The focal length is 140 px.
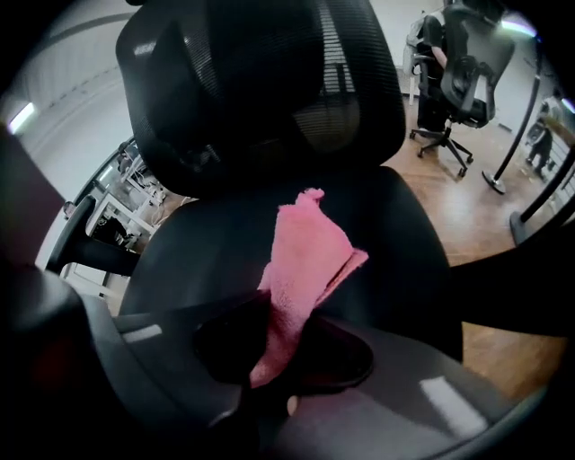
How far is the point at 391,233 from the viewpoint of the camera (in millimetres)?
102

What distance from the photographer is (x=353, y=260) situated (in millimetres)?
96

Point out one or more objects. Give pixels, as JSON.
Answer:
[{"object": "black mesh backrest", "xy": [269, 82]}]

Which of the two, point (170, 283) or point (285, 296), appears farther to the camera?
point (170, 283)

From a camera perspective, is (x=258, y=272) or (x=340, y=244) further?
(x=258, y=272)

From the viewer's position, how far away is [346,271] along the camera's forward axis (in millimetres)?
94

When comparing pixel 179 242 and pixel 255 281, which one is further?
pixel 179 242

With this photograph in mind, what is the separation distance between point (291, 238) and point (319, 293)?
0.043 m

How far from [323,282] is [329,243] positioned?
27mm

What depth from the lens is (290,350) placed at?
8.1 cm

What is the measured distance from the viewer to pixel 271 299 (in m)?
0.089

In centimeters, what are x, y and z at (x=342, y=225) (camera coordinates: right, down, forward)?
(5.2, -0.2, 12.3)

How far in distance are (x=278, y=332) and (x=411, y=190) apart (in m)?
0.188

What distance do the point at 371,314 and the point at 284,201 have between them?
150 millimetres

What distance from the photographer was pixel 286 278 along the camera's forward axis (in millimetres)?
90

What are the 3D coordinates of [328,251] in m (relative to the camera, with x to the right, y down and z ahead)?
(0.028, 0.016, 0.092)

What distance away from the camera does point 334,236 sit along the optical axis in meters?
0.094

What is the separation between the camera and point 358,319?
3.44 inches
